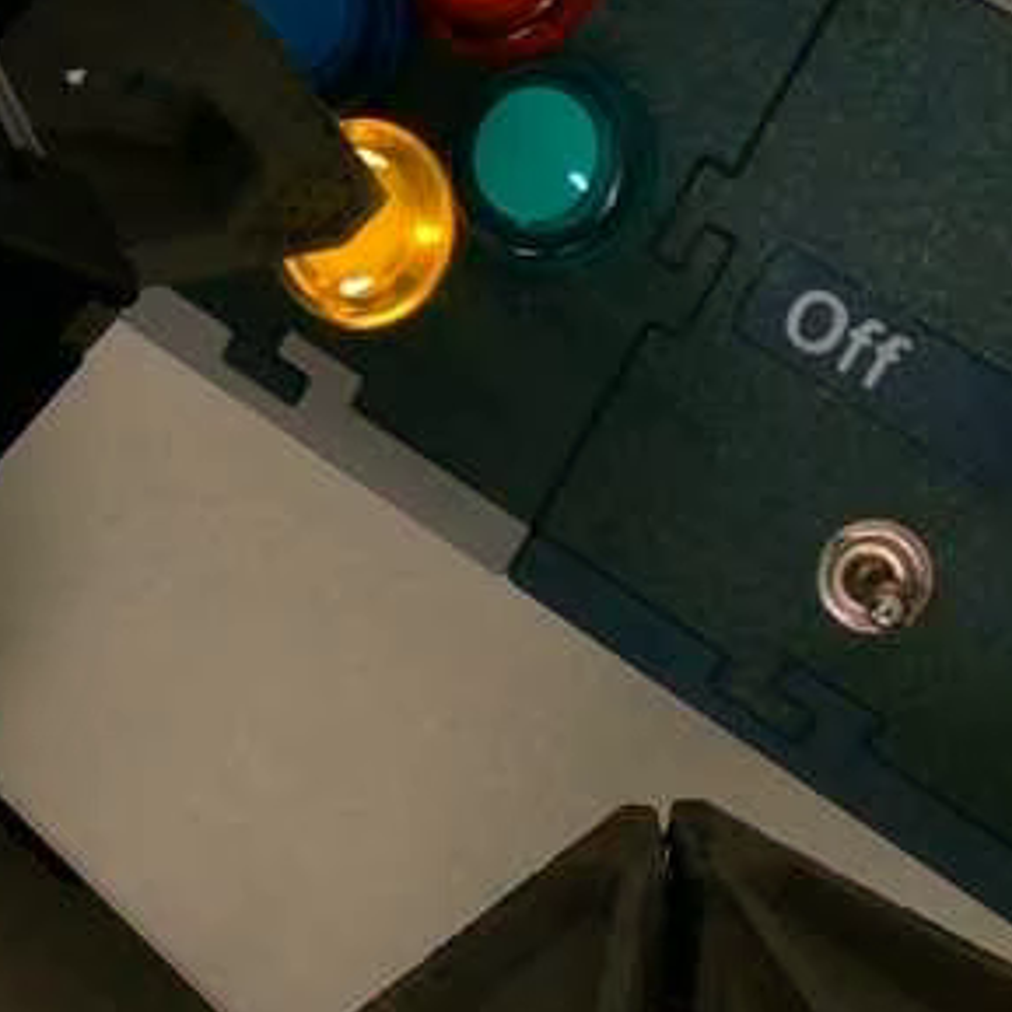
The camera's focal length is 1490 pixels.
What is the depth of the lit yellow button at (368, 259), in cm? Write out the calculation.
Real size ≈ 3.2 cm
Opposite edges: (340, 330), (418, 139)
Size in pixels = sqrt((418 - 340)^2 + (330 - 139)^2) = 206 px
Distance = focal length * real size / size in pixels = 1490 * 3.2 / 206 = 23.1 cm
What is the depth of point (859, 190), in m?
0.214
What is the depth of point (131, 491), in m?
0.333
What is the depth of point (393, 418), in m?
0.242
